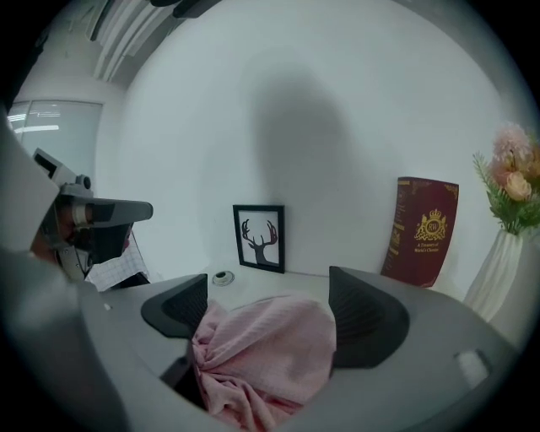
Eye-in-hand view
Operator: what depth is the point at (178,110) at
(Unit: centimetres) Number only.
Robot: 38.3
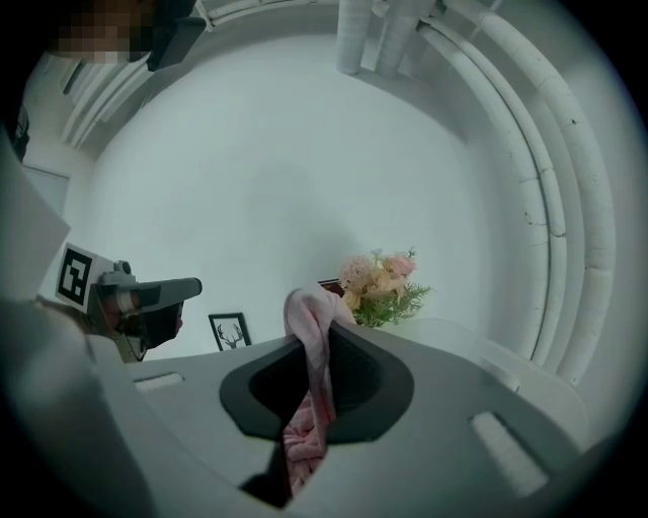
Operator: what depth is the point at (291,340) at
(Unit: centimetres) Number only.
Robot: 8.8
